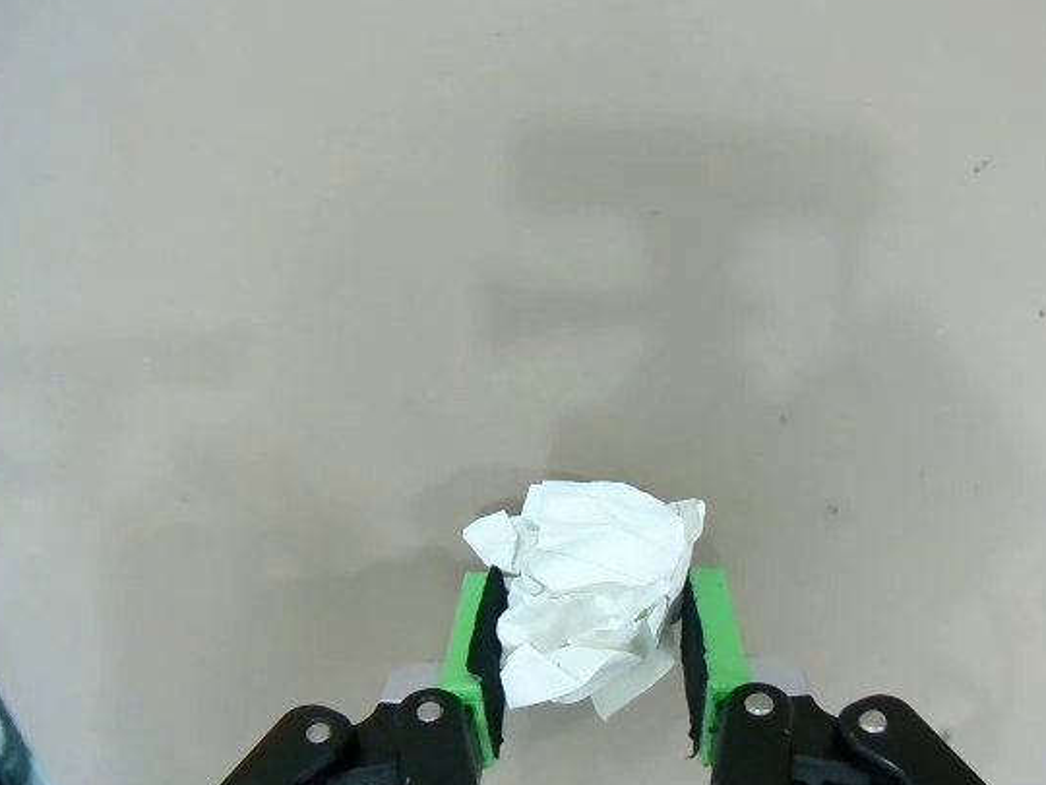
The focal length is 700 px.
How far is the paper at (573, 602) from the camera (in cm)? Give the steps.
Actual span ≈ 4.3 cm
Edges: (561, 701), (589, 483)
Span in pixels = √((589 - 561)² + (701 - 483)²) = 220 px
Distance from the camera = focal length · actual span / span in pixels = 700 · 4.3 / 220 = 13.7 cm
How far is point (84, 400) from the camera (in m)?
0.16
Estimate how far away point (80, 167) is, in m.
0.15
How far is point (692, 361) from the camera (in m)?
0.15
